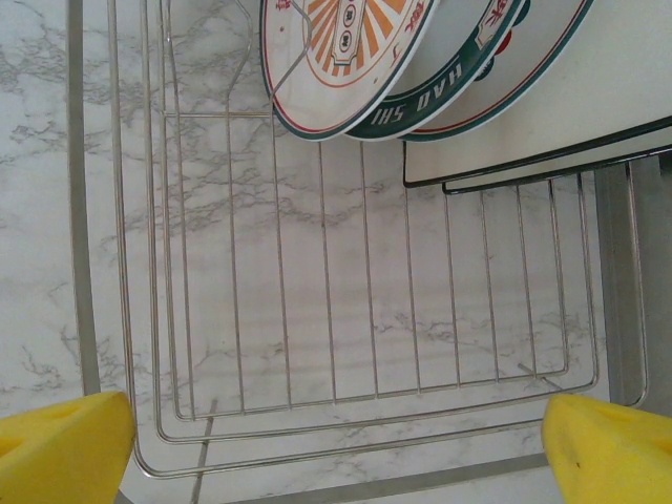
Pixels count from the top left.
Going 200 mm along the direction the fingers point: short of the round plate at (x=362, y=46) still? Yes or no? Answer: no
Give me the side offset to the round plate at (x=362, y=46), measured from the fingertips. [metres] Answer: Just about 0.012 m right.
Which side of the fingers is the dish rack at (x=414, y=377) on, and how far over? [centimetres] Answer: Probably 5.7 cm right.
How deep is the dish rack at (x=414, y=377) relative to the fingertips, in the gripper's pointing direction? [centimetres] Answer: Approximately 17.5 cm.
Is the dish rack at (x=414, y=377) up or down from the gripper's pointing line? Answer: Move the gripper down.
